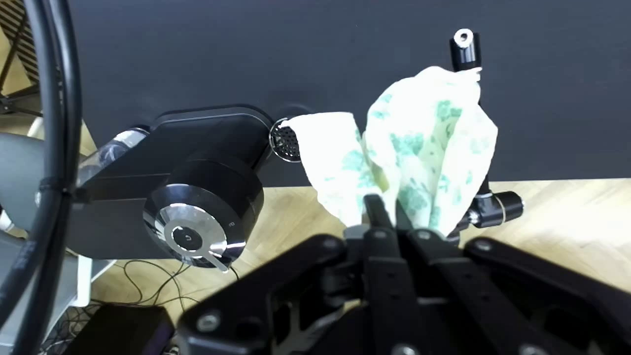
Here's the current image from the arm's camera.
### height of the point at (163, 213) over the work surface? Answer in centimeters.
30.4 cm.

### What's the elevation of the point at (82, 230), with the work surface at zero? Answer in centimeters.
27.7 cm.

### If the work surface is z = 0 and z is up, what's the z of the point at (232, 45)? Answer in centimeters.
0.0 cm.

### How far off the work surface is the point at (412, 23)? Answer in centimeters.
0.0 cm.

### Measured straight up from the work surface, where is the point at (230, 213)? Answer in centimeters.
29.5 cm.

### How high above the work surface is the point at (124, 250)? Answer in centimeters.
27.9 cm.

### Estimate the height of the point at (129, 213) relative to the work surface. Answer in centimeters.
28.5 cm.

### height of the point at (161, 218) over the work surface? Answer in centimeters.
30.5 cm.

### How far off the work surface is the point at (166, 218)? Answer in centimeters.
30.6 cm.

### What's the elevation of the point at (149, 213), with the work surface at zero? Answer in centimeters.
29.8 cm.

